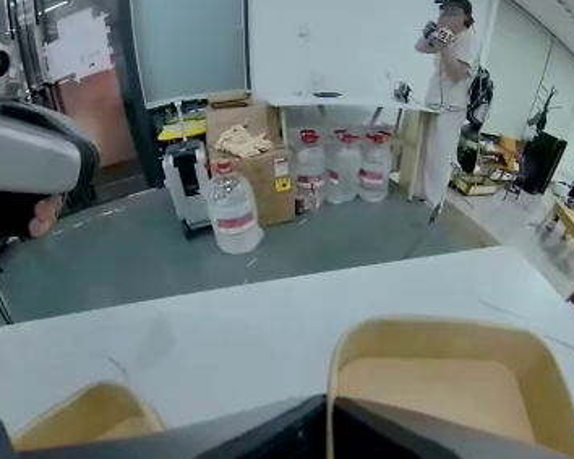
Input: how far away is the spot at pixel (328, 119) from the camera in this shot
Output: It's about 1.82 metres away.
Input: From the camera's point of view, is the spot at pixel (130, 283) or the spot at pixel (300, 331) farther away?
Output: Probably the spot at pixel (130, 283).
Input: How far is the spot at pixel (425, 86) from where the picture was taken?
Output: I'd estimate 2.00 metres.
